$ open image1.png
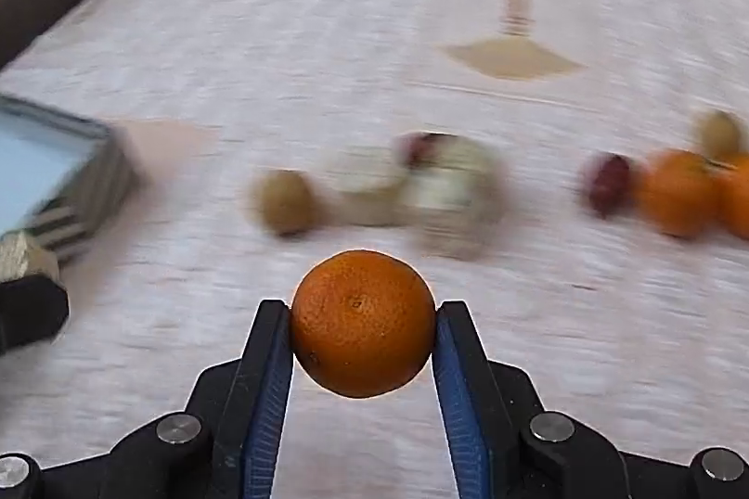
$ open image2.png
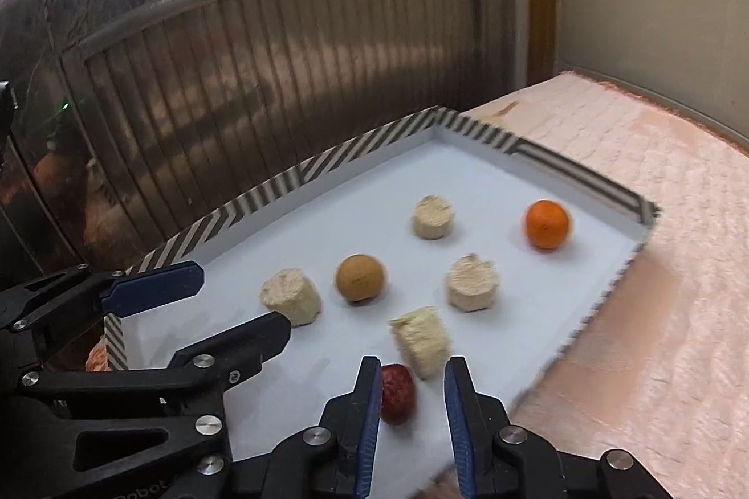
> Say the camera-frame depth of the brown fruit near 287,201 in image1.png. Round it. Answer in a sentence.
The camera depth at the brown fruit near 287,201 in image1.png is 0.23 m.
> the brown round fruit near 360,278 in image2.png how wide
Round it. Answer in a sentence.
The true width of the brown round fruit near 360,278 in image2.png is 0.03 m.
